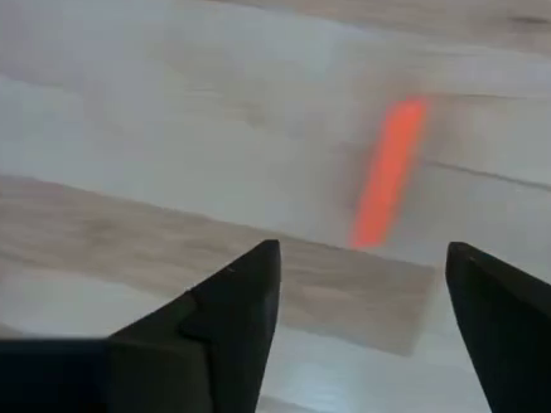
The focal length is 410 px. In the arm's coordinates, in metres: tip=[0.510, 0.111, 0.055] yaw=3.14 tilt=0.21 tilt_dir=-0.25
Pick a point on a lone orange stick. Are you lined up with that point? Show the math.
Lone orange stick: at (388, 170)
Going straight down, the gripper lands at: (381, 192)
Offset right in the picture ≈ 0.003 m
Offset up in the picture ≈ 0.009 m
Picture right, in the arm's axes = (cos(yaw), sin(yaw)) = (cos(3.14), sin(3.14)) = (-1.000, 0.002)
Picture up, in the arm's axes = (-sin(yaw), cos(yaw)) = (-0.002, -1.000)
Move = offset right · picture right + offset up · picture up = 0.003 · (-1.000, 0.002) + 0.009 · (-0.002, -1.000) = (-0.003, -0.009) m
Goal = tip + move = (0.510, 0.111) + (-0.003, -0.009) = (0.507, 0.102) m
Length of the move = √((-0.003)² + (-0.009)²) = 0.009 m
Lined up (within 0.02 m)? 0.009 < 0.02, so yes
